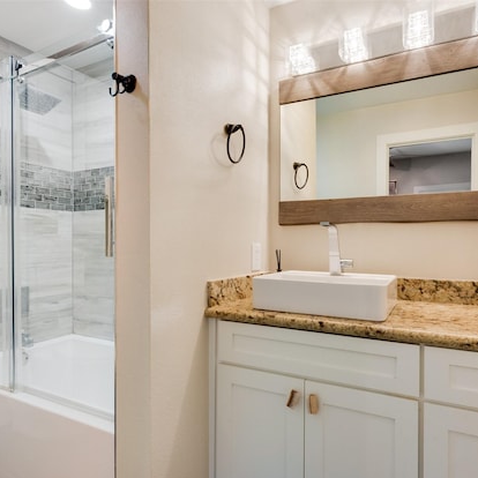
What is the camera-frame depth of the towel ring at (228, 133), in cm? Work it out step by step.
Edge pixels: (232, 123), (236, 163)
Physical size parallel to the image plane ≈ 17.5 cm
Size in the image = √((236 − 232)² + (163 − 123)²) = 40 px
Focal length ≈ 350 px
Distance = focal length × physical size / size in the image = 350 × 17.5 / 40 = 153.1 cm
